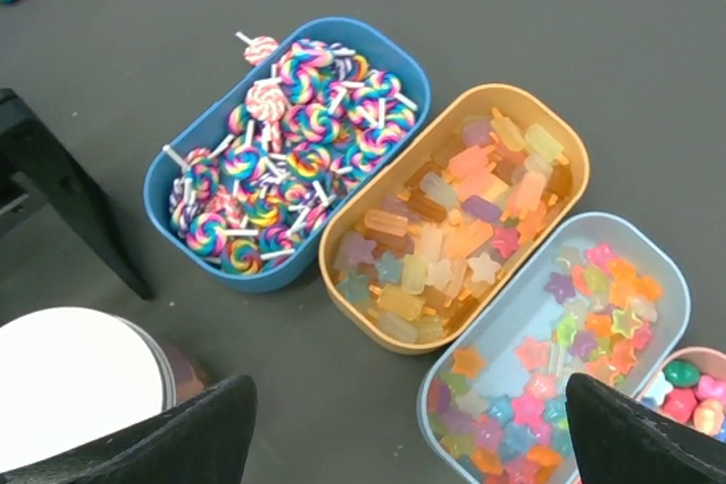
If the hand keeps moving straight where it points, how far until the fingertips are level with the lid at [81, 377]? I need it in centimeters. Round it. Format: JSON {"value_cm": 4}
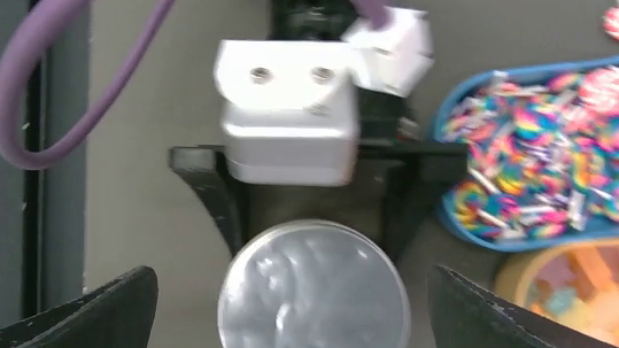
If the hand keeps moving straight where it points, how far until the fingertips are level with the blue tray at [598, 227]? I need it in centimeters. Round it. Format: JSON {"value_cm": 9}
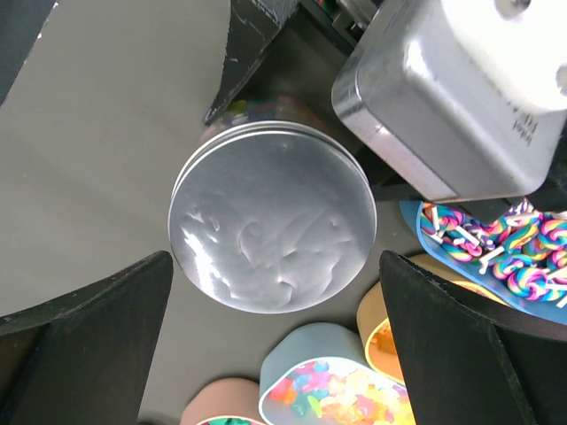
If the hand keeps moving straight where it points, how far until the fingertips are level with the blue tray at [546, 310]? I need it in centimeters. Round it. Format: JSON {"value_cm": 3}
